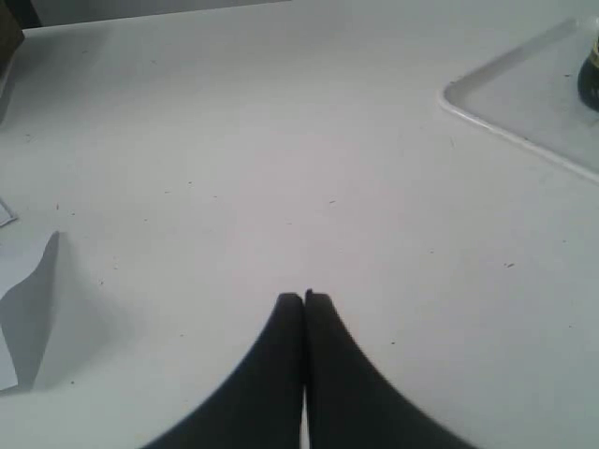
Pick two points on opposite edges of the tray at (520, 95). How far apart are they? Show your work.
True size ≈ 12.0 cm
Opposite edges: (441, 99), (578, 99)
Size in pixels = 578 - 441 = 137 px
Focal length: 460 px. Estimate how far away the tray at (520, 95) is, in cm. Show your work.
Distance = focal length * true size / size in pixels = 460 * 12.0 / 137 = 40.3 cm
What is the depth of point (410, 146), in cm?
38.6
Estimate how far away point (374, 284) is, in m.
0.28
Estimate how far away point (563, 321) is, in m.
0.26
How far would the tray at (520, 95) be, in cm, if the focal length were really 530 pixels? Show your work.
Distance = focal length * true size / size in pixels = 530 * 12.0 / 137 = 46.4 cm
